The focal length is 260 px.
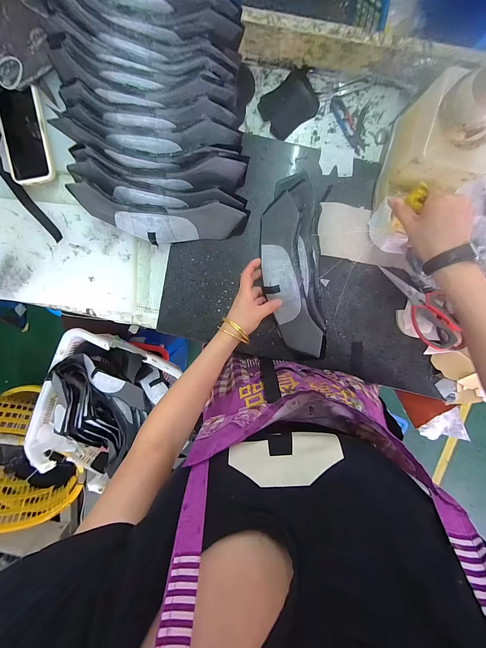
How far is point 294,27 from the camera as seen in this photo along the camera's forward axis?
39.3cm

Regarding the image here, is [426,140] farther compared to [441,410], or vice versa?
[441,410]

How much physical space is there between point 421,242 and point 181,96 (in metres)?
0.418

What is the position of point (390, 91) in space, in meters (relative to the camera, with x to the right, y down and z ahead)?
(0.262, -0.413, 0.455)

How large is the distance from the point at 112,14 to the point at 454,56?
0.519m

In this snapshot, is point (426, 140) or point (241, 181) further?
point (241, 181)

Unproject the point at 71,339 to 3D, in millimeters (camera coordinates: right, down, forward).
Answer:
(-447, 41, 667)

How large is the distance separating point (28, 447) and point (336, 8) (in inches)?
63.95

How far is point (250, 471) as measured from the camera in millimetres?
204

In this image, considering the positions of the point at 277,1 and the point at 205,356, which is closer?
the point at 205,356

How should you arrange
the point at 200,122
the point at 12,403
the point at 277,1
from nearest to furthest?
the point at 200,122 < the point at 277,1 < the point at 12,403

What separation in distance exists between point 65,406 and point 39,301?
0.996ft

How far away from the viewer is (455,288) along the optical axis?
31.0cm

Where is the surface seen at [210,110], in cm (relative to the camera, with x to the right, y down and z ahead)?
(-5.2, -34.3, 41.1)

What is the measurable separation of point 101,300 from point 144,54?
414mm

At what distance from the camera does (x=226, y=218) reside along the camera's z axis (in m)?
0.449

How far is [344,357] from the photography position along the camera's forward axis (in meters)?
0.514

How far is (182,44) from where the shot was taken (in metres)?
0.396

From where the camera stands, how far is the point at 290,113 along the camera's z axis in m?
0.465

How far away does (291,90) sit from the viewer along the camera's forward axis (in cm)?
45.3

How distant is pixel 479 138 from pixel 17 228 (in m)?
0.761

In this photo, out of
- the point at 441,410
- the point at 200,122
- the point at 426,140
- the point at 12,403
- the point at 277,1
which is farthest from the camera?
the point at 12,403

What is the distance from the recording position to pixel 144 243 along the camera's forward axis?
1.703ft
